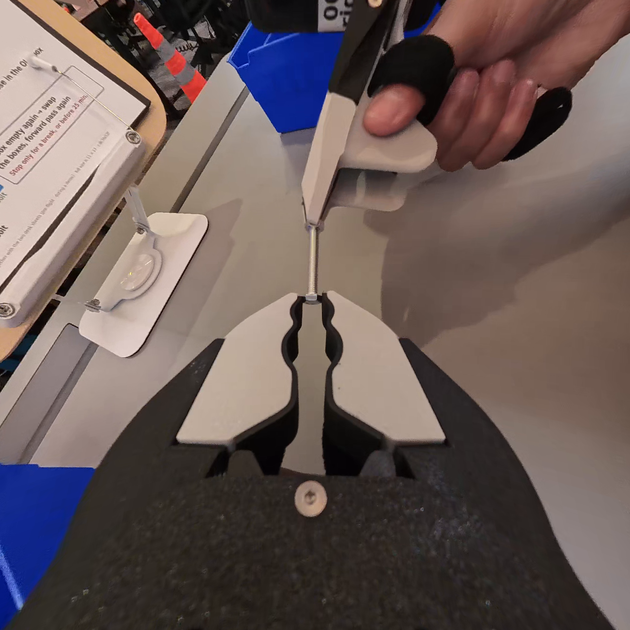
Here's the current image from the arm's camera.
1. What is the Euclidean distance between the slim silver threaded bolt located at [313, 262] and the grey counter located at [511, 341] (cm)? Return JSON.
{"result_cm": 15.3}
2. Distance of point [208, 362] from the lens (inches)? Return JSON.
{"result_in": 3.3}
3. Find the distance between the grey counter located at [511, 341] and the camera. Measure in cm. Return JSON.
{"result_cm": 18.7}
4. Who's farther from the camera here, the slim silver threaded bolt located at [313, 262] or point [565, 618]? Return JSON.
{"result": "slim silver threaded bolt located at [313, 262]"}
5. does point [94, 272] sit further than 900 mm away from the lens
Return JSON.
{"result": false}
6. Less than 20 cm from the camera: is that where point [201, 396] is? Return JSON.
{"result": true}
